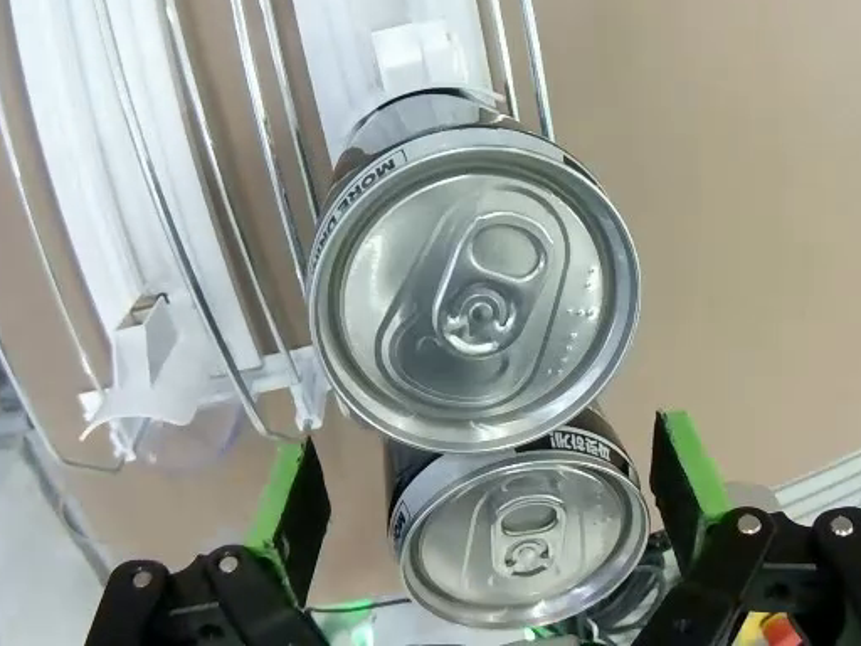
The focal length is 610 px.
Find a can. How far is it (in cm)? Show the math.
Location: (476, 263)
Opposite edges: (361, 418), (560, 149)
Size in the image = √((560 − 361)² + (418 − 149)²) = 335 px
Real size ≈ 5.5 cm
Depth = focal length × real size / size in the image = 610 × 5.5 / 335 = 10.0 cm
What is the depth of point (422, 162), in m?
0.089
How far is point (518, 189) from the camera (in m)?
0.092
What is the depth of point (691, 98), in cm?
24.0
